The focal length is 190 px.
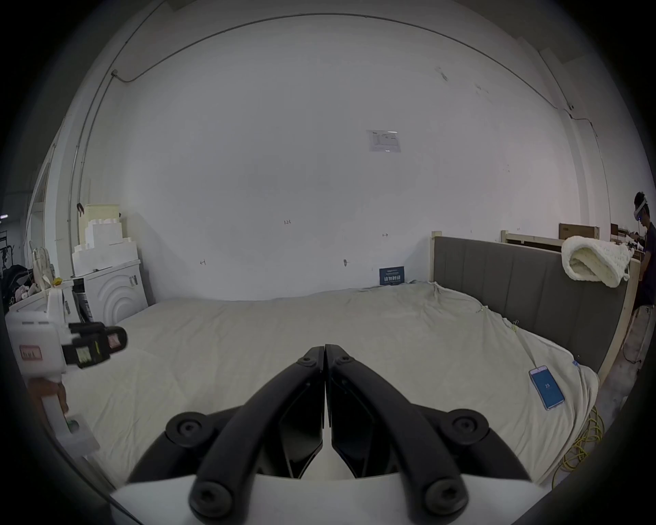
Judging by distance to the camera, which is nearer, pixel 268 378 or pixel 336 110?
pixel 268 378

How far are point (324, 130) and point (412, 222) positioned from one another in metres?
0.831

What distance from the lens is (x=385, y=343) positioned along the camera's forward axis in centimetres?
60.1

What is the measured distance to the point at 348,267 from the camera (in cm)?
122.3

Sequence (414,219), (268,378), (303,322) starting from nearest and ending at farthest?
(268,378), (303,322), (414,219)

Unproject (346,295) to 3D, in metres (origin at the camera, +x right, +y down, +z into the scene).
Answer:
(0.103, 0.186, 1.093)

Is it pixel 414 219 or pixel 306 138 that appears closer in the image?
pixel 306 138

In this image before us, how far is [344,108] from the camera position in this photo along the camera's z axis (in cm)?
103.7

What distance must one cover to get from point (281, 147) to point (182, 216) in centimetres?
83.6

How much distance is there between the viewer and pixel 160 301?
42.42 inches

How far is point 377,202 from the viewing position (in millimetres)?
1167

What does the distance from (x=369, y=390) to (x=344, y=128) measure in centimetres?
137.0

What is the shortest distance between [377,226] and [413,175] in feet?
1.458

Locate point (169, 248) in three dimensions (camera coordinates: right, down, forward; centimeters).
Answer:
(-118.2, -10.7, 113.3)

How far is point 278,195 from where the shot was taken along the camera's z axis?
1.124 meters

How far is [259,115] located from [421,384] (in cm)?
159.8

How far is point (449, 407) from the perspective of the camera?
0.302m

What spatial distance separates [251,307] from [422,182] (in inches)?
53.06

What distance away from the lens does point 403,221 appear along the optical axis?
119.4 cm

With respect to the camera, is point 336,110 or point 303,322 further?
point 336,110

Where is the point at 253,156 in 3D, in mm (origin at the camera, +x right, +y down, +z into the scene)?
(-483, -684, 1063)

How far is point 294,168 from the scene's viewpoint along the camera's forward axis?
1.100 meters

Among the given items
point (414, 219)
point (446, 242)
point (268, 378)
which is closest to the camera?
point (268, 378)
